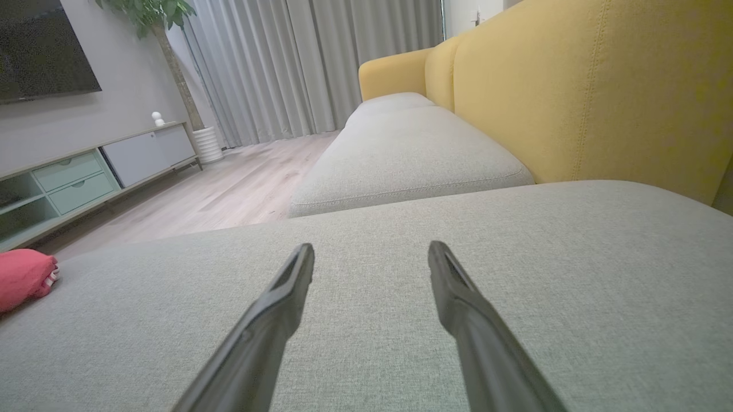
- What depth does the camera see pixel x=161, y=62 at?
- The depth is 2824 millimeters.
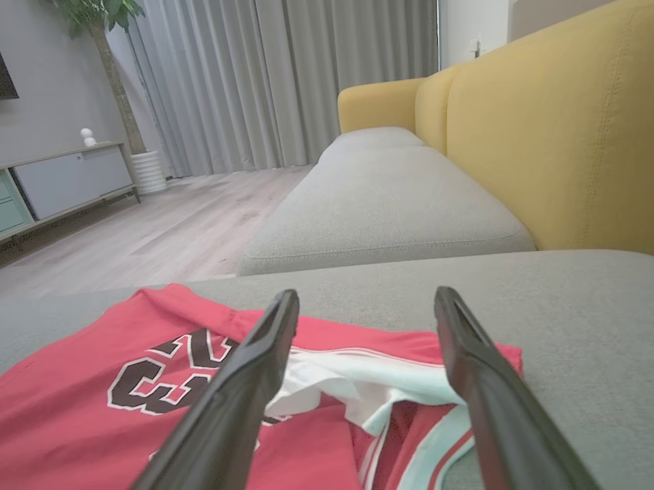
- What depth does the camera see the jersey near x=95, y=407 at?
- The depth is 249 millimeters.
